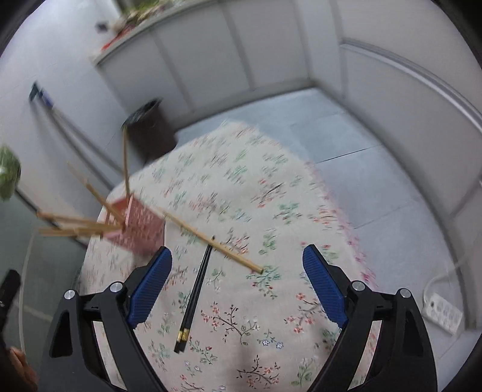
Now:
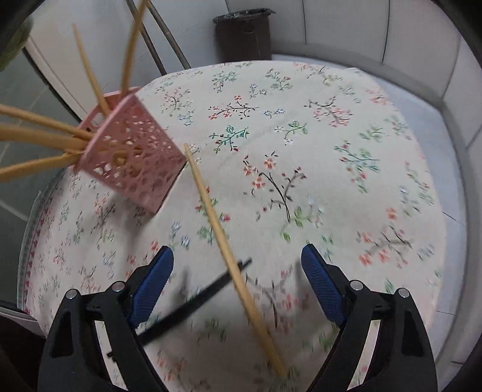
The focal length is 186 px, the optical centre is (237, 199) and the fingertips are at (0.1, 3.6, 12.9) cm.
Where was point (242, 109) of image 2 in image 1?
[176, 185]
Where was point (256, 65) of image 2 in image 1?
[171, 156]
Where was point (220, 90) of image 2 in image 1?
[160, 181]
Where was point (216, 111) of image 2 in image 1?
[165, 192]
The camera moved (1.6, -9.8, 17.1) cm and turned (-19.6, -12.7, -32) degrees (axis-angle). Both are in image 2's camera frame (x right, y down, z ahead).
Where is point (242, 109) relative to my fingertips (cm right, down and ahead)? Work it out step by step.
In image 1: (176, 185)
Lens distortion: too large to triangulate
Estimated depth ≈ 20.2 cm
Right of the camera ≈ 0.6 cm
Down from the camera ≈ -10.5 cm
From the fingertips = (right, down, depth) − fingertips = (0.6, -10.5, 20.2) − (0.1, 3.6, 12.9) = (0.5, -14.1, 7.3) cm
Between the fingers? no
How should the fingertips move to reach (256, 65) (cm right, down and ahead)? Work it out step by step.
In image 1: (171, 156)
Lens distortion: too large to triangulate
Estimated depth ≈ 23.3 cm
Right of the camera ≈ 3.0 cm
Down from the camera ≈ -20.8 cm
From the fingertips = (right, down, depth) − fingertips = (3.0, -20.8, 23.3) − (0.1, 3.6, 12.9) = (2.9, -24.4, 10.4) cm
Between the fingers? no
